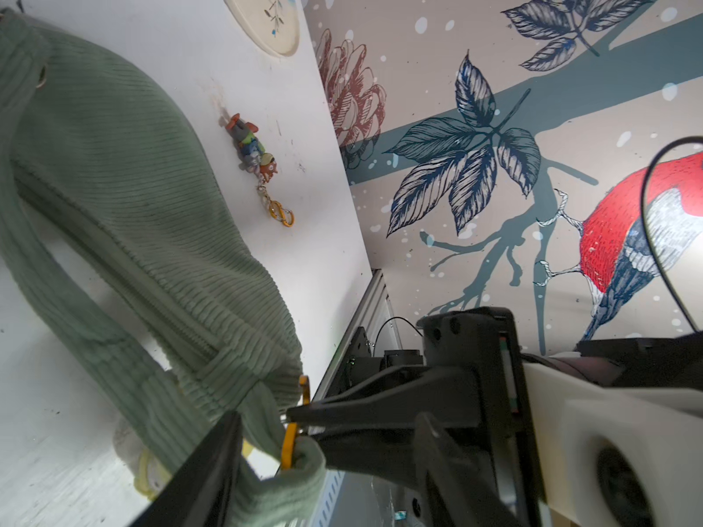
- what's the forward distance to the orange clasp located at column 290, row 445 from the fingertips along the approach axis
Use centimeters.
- 1.1 cm
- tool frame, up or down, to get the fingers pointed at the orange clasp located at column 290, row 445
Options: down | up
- down
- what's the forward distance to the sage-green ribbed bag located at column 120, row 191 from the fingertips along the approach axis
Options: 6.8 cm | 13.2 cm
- 13.2 cm
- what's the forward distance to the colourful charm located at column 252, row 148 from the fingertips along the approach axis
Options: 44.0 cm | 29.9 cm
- 29.9 cm
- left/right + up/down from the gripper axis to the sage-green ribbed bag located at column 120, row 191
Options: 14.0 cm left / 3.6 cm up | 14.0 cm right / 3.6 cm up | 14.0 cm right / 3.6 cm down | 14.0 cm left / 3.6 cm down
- 14.0 cm left / 3.6 cm up
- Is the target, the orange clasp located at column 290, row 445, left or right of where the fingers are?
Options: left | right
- left
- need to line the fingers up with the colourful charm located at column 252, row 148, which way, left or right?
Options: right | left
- left
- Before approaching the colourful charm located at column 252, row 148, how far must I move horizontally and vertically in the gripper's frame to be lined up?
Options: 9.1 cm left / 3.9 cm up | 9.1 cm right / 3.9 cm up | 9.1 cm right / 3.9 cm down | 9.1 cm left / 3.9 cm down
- 9.1 cm left / 3.9 cm up
